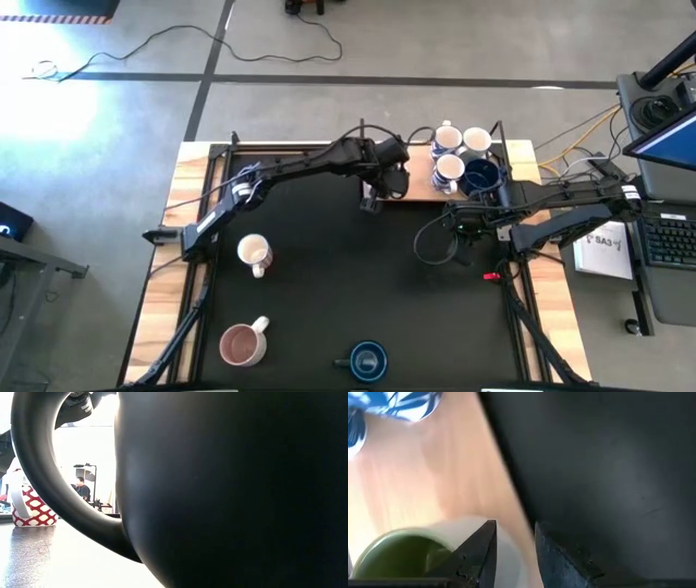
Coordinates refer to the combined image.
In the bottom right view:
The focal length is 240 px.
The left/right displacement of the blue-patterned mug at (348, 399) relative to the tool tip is eleven centimetres to the left.
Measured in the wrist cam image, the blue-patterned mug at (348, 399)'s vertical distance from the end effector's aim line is six centimetres up.
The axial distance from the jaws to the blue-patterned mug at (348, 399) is eight centimetres.
